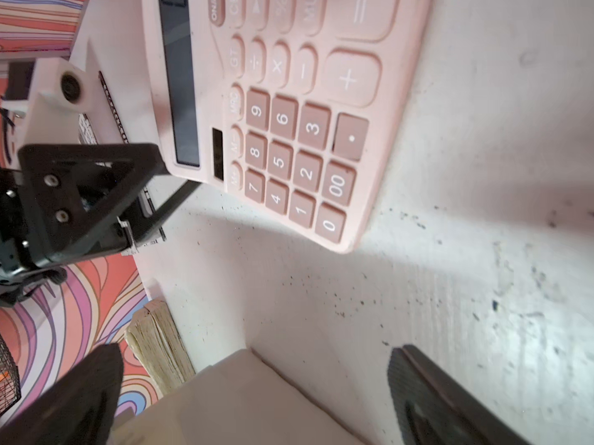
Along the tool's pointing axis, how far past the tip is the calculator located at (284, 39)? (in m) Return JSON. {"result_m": 0.08}
